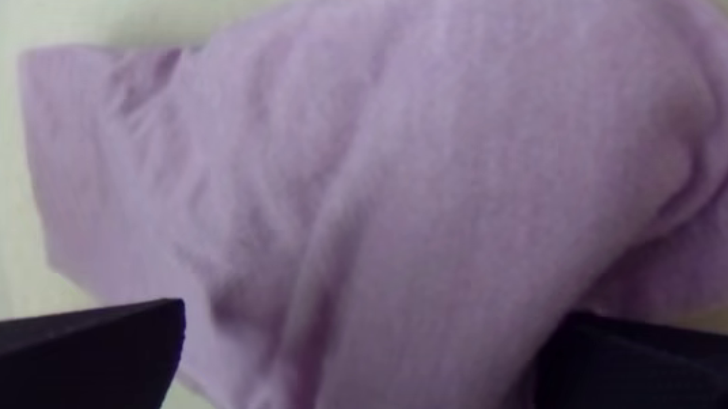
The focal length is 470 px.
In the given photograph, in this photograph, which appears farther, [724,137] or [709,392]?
[724,137]

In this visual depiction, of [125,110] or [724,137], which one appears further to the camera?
[125,110]

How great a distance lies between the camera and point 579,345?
0.072m

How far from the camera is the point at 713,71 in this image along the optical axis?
6.8 centimetres

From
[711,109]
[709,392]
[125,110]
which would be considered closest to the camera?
[709,392]

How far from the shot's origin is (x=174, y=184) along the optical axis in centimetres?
12.2

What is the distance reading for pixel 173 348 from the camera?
0.289 ft

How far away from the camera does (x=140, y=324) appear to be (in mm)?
76

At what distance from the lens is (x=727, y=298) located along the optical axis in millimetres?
76

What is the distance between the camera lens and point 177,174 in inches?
4.78

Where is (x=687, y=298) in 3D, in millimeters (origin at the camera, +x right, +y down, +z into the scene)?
(69, 20, 80)

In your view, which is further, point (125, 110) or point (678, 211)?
point (125, 110)

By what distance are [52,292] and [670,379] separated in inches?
13.69

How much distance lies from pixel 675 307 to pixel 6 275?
0.499 metres

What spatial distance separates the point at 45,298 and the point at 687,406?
370 mm

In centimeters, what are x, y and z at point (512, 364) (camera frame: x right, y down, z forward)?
(2.7, 2.9, 7.9)

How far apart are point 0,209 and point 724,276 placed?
0.506 metres

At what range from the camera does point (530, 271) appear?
0.074 meters

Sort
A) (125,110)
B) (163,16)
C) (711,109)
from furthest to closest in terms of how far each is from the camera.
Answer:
(163,16) → (125,110) → (711,109)

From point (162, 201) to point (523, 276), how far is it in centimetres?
9.8

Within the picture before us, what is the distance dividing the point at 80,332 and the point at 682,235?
0.109 m

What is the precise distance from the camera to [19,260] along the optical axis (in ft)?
1.043

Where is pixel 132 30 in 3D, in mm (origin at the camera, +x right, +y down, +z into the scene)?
(-114, -86, 199)
